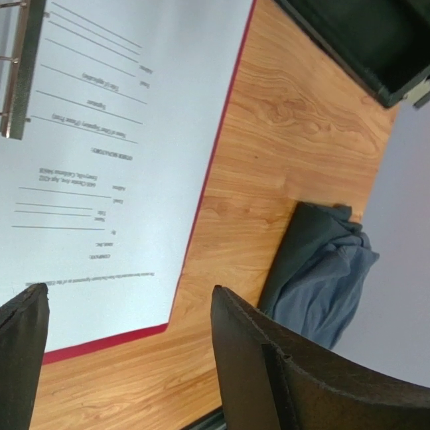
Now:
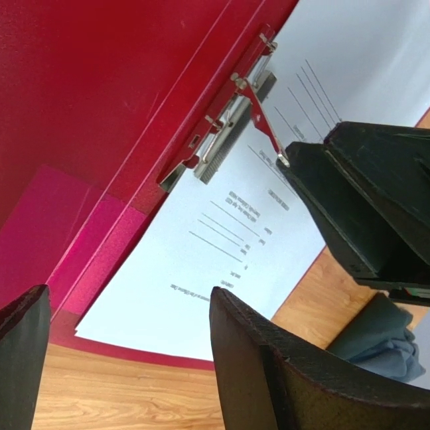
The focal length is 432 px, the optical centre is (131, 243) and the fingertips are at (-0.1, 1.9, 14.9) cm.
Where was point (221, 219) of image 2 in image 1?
[46, 199]
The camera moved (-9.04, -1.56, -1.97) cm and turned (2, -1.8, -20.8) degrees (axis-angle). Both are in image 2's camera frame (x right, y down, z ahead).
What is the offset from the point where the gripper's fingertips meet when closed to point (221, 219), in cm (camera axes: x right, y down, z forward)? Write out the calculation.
In image 1: (46, 199)
Lens distortion: small
Corrected for the turn = (46, 199) rotated by (-2, 1.8, 20.8) degrees = (78, 189)
Disparity in x = 78 - 221 = -143 px
Pixels from centre = 78 - 131 = -53 px
Depth = (focal length * move right - pixels from centre * move ahead) / disparity = (432 * (-9.04) - (-53) * (-1.97)) / (-143) = (-3905.28 - 104.41) / (-143) = -4009.69 / (-143) = 28.0 cm
Right of the camera = (x - centre x) * depth / focal length = (221 - 131) * 28.0 / 432 = 5.8 cm
Down from the camera = (y - centre y) * depth / focal length = (219 - 243) * 28.0 / 432 = -1.6 cm
From the fingertips = (right, down, depth) - fingertips = (5.8, -1.6, 28.0) - (-0.1, 1.9, 14.9) = (5.9, -3.5, 13.1) cm
Would closing now pinch that exact spot? no
